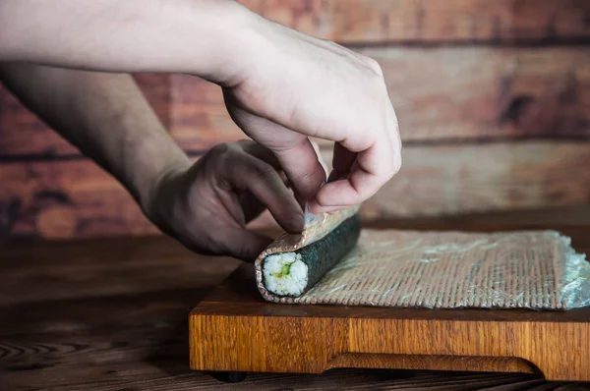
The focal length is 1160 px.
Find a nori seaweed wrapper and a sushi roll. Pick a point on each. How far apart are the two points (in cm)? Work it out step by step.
Nori seaweed wrapper: at (314, 249), depth ~ 88.2 cm
Sushi roll: at (309, 260), depth ~ 85.7 cm
Gap across the image ~ 0.9 cm
Depth gap = 88.2 - 85.7 = 2.5 cm
Distance = sqrt(gap across the image**2 + depth gap**2) = sqrt(0.9**2 + 2.5**2) = 2.7 cm
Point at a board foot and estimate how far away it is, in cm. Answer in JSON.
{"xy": [228, 376], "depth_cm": 82.6}
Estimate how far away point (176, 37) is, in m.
0.691
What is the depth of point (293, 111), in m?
0.731
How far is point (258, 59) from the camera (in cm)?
71.0
